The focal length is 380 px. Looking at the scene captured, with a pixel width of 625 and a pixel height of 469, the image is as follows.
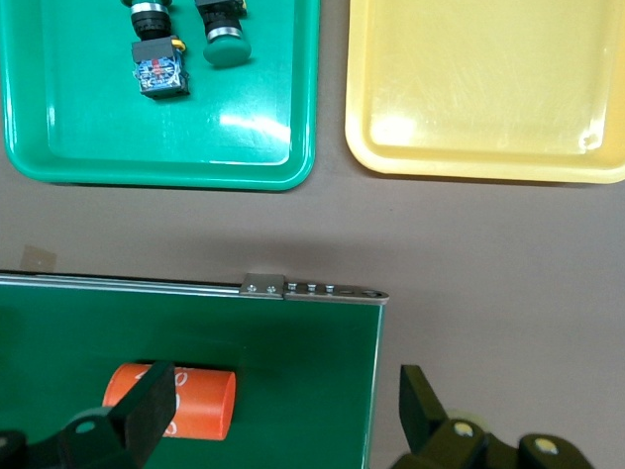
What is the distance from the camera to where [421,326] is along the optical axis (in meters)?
0.366

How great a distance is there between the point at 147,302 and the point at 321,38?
260mm

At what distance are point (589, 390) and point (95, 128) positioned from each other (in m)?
0.532

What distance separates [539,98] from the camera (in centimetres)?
34.0

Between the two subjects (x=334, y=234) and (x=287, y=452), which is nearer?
(x=287, y=452)

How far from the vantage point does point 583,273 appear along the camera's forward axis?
362mm

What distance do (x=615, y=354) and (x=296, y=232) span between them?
33.8cm

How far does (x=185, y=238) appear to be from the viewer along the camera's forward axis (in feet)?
1.149

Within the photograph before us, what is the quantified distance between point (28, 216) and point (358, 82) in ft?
1.030

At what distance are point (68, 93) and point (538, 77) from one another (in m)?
0.414

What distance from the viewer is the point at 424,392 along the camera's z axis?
12.5 centimetres

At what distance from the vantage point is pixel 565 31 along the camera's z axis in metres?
0.333

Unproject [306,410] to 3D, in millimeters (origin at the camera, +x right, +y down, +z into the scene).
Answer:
(-5, 138, 301)

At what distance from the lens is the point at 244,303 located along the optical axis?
0.287 metres

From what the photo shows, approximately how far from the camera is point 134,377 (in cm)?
27.6

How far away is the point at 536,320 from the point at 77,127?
460 millimetres

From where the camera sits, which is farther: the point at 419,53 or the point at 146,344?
the point at 419,53

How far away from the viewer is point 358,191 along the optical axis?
0.348 metres

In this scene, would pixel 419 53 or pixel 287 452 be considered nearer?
pixel 287 452

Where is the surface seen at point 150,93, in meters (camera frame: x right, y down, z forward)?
(-0.132, -0.115, 0.312)

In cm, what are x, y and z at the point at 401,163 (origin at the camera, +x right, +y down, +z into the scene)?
(7.5, -5.9, 32.1)
